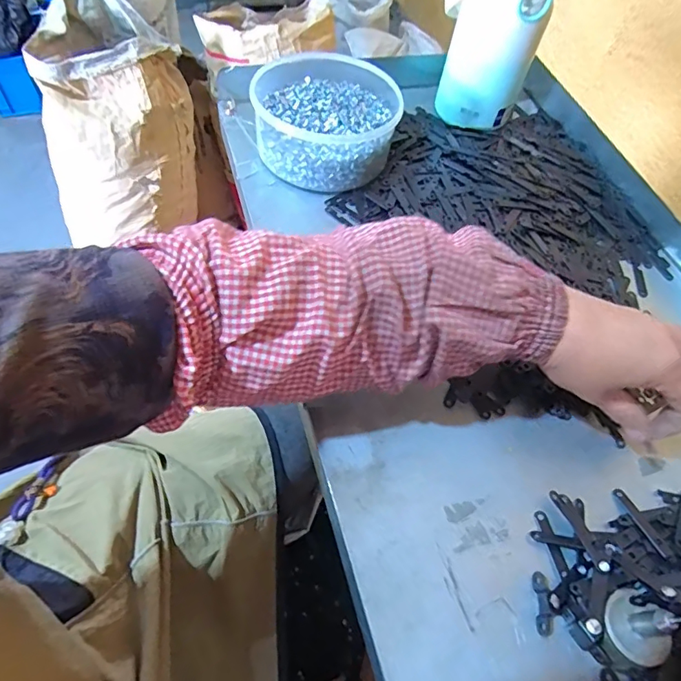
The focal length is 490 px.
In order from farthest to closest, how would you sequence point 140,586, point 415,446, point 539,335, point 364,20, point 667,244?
point 364,20 → point 667,244 → point 140,586 → point 415,446 → point 539,335

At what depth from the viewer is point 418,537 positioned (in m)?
0.32

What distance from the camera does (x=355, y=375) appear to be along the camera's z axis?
305 millimetres

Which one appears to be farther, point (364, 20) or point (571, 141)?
point (364, 20)

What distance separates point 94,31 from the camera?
3.974ft

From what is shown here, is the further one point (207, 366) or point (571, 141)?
point (571, 141)

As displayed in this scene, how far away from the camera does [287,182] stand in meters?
0.50

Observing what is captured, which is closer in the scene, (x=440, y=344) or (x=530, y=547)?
(x=440, y=344)

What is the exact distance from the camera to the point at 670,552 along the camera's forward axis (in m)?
0.33

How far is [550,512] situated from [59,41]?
4.504 ft

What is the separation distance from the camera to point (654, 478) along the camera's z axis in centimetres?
36.4

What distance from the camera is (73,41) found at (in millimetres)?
1148

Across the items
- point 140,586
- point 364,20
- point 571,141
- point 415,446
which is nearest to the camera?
point 415,446

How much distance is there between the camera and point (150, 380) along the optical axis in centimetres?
24.0

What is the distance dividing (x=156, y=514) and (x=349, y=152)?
1.293ft

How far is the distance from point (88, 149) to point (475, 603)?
1.13 m

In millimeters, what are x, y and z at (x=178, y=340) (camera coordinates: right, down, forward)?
(-83, 0, 249)

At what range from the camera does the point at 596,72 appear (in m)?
1.45

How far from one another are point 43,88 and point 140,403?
3.593 feet

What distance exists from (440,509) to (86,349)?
24.4cm

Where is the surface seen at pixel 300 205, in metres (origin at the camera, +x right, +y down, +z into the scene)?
(-0.041, -0.138, 0.501)

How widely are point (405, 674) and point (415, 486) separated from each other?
0.359 ft

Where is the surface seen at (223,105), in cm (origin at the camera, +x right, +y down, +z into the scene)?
(-13.7, -27.4, 57.3)
